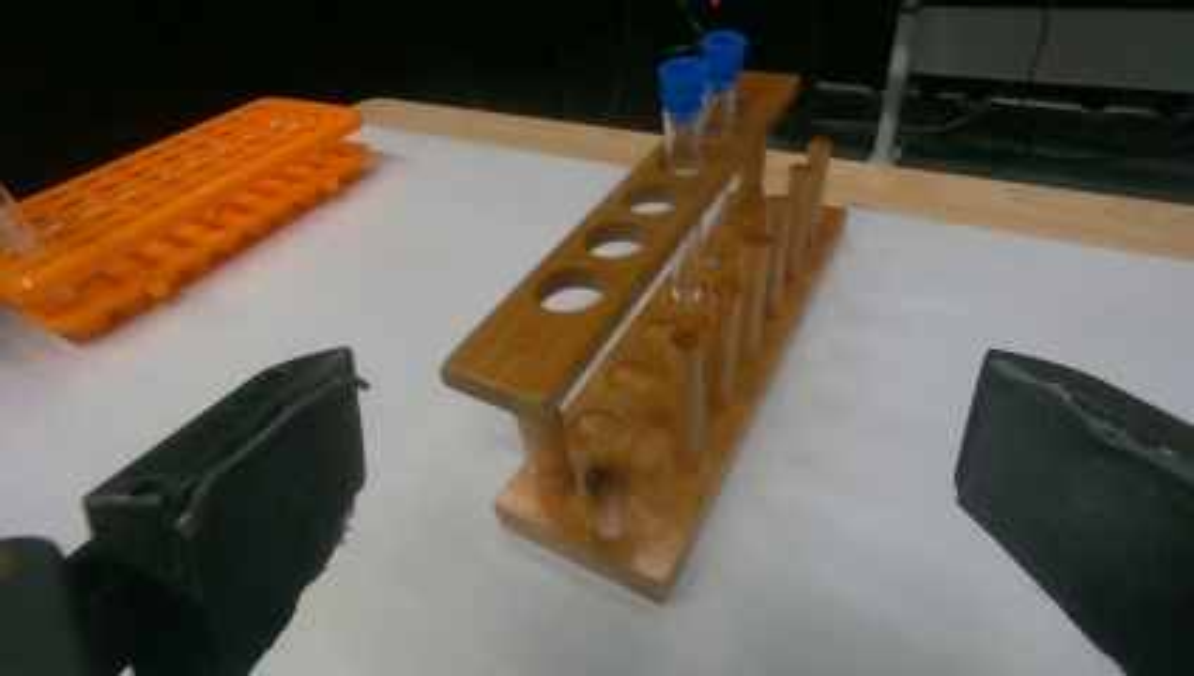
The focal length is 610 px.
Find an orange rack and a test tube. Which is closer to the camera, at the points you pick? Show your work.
Orange rack: at (159, 215), depth ≈ 36.1 cm
Test tube: at (682, 71), depth ≈ 21.9 cm
Compare the depths: 21.9 < 36.1
Answer: test tube
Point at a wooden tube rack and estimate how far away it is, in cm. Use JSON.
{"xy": [643, 437], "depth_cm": 23.2}
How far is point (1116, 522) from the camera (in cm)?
6.5
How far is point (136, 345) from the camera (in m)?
0.345
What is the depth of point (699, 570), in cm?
20.6
